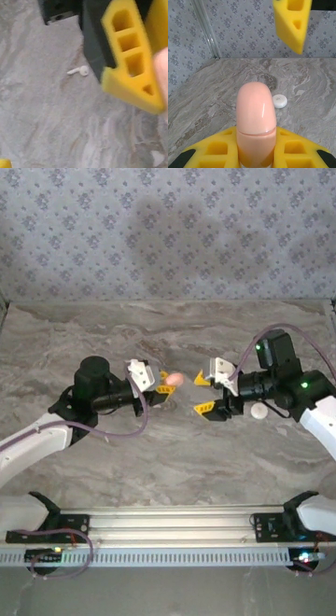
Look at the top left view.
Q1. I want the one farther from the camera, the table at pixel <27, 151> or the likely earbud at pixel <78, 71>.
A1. likely earbud

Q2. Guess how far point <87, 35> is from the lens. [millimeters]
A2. 157

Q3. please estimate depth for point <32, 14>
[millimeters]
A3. 507

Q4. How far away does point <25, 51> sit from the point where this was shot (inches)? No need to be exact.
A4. 18

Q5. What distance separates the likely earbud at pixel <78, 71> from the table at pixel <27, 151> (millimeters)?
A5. 145

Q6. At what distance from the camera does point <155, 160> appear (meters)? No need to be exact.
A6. 0.38

